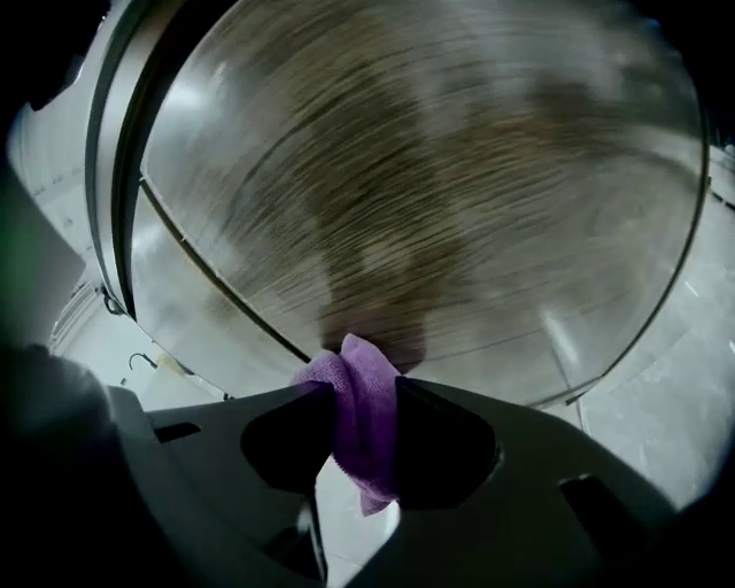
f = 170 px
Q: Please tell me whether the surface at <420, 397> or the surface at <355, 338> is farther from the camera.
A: The surface at <355, 338>
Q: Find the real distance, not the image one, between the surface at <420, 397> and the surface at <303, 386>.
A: 57 mm
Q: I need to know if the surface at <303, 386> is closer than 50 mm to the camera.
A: No
